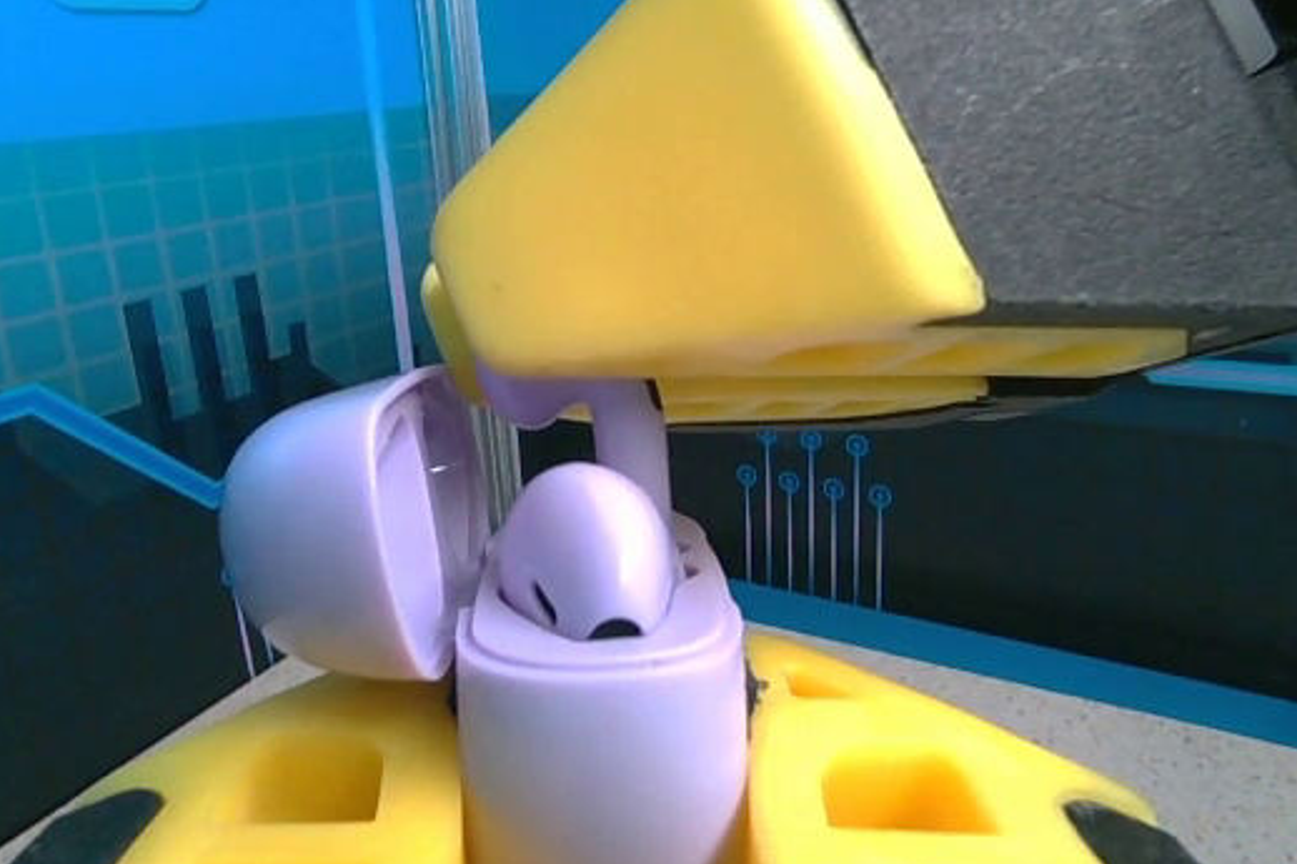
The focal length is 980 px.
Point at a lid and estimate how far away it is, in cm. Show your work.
Position in the image: (354, 524)
Endpoints: (354, 389), (354, 674)
Size in pixels = 674 - 389 = 285 px
Real size ≈ 2.0 cm
Distance = focal length · real size / size in pixels = 980 · 2.0 / 285 = 6.9 cm
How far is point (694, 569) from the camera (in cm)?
7.2
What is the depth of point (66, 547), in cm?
60.0
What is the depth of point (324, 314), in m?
0.76
